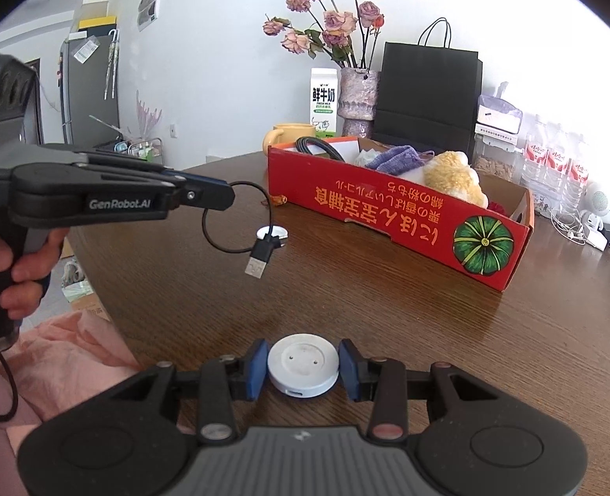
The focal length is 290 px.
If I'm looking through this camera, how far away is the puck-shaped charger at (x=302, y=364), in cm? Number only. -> 13.3
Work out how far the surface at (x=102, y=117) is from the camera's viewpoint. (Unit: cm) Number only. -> 199.5
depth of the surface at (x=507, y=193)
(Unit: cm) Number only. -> 37.2
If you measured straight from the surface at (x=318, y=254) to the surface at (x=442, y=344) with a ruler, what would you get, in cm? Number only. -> 14.2
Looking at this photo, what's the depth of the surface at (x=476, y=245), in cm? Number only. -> 23.7
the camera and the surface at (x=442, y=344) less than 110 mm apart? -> no
